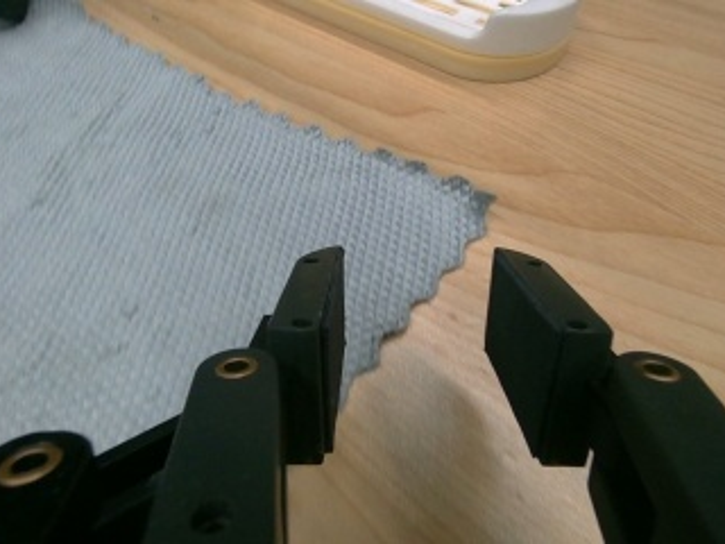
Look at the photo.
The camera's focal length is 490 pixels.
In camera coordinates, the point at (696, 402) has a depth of 61mm.
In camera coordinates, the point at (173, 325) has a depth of 134mm.
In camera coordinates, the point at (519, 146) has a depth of 169mm.
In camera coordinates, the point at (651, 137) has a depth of 170mm.
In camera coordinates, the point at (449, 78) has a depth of 192mm.
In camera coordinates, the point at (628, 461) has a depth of 60mm.
